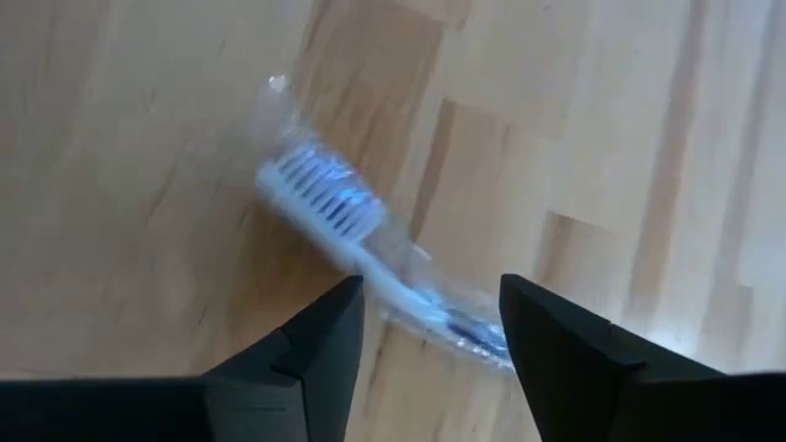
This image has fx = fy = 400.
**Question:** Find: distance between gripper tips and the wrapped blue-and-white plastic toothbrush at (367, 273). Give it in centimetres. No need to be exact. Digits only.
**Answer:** 2

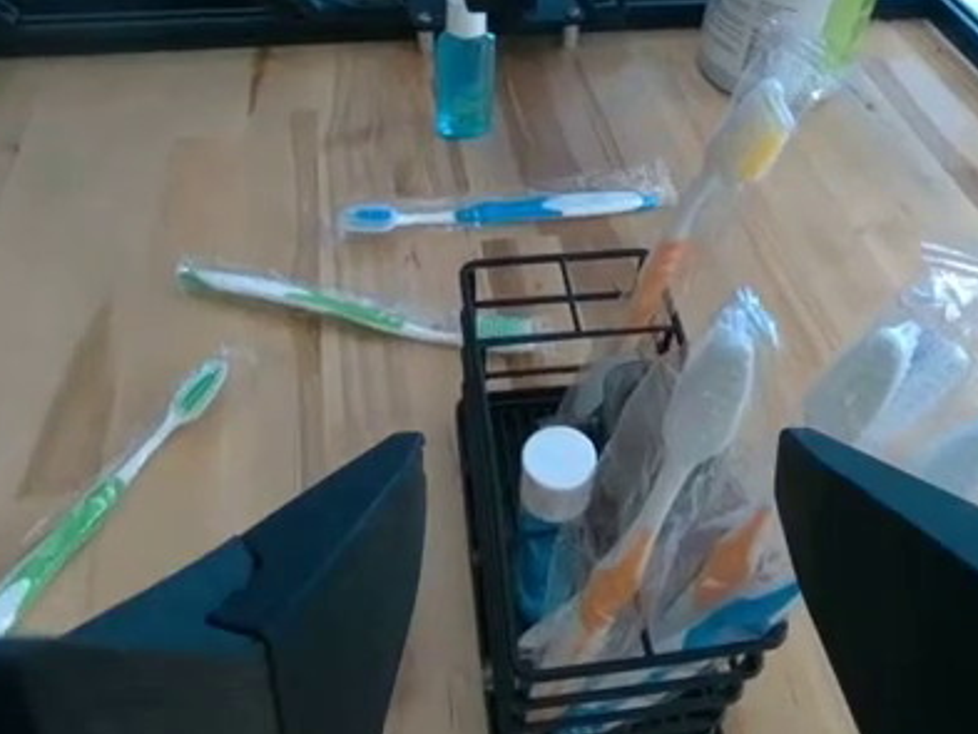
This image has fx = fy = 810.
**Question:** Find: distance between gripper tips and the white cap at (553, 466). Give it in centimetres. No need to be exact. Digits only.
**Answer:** 13

